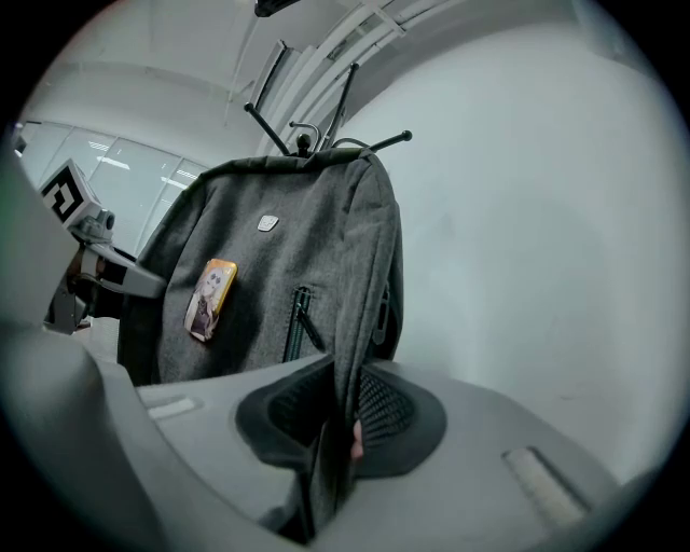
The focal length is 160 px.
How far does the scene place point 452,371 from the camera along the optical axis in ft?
0.750

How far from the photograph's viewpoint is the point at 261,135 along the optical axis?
5.729 feet

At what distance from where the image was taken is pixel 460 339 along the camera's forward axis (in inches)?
9.37

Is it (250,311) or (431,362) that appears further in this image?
(431,362)

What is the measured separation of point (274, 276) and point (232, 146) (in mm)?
2610

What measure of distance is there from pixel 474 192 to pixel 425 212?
0.412 feet

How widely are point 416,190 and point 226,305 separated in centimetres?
49.2

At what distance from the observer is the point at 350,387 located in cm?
8.6

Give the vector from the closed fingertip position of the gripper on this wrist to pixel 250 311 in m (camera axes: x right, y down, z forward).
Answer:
(-0.083, -0.019, 0.033)

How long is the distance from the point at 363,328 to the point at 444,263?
0.932ft

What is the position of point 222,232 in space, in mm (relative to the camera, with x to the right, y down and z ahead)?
(-150, -52, 167)

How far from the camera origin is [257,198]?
18.5 cm

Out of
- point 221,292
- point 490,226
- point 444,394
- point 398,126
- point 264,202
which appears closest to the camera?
point 444,394

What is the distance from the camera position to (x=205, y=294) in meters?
0.137

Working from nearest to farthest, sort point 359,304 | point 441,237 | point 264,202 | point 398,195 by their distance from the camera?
1. point 359,304
2. point 264,202
3. point 441,237
4. point 398,195

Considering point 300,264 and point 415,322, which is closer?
point 300,264

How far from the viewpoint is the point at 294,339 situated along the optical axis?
0.126 metres

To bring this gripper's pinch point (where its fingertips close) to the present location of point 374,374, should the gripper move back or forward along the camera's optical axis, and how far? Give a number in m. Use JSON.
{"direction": "back", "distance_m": 0.028}

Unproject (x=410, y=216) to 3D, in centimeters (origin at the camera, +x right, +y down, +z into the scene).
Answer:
(16.9, -15.5, 40.0)

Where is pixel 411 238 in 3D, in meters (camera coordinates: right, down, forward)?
(0.160, -0.088, 0.379)

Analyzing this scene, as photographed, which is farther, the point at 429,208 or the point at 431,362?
the point at 429,208

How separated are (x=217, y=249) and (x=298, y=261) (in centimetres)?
10.8

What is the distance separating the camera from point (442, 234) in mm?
319

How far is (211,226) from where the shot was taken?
16.3cm

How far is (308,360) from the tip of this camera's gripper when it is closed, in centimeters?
2.1

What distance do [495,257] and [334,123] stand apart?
49.7 cm

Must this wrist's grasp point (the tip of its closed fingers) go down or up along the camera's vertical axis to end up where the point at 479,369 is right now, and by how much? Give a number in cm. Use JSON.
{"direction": "down", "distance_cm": 10.1}
